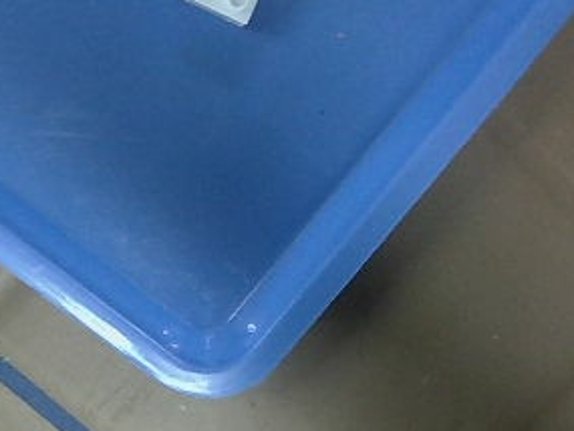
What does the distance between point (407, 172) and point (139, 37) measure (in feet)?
0.429

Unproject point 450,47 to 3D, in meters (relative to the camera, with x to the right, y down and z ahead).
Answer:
(0.072, -0.074, 0.430)

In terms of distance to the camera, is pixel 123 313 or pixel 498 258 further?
pixel 498 258

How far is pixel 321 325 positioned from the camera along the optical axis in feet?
1.464

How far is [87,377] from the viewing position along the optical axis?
17.22 inches

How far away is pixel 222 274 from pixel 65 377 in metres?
0.091

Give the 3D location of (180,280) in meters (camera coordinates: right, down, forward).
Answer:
(-0.050, 0.031, 0.433)

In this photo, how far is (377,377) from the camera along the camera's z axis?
0.452 metres

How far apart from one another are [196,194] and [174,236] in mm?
22

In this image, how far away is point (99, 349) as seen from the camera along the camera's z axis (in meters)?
0.436

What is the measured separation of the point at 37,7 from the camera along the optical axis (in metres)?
0.408

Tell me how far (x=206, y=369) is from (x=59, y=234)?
0.296 ft

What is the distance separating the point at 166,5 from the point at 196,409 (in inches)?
7.43

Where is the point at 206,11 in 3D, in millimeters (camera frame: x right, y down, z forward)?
(-36, -89, 416)

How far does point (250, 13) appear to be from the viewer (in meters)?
0.400

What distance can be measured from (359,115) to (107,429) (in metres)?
0.191

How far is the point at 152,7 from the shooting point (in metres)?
0.414

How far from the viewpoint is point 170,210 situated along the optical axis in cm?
42.8

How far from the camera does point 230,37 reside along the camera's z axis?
1.375 ft

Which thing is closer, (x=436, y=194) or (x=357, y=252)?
(x=357, y=252)

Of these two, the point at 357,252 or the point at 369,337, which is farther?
the point at 369,337
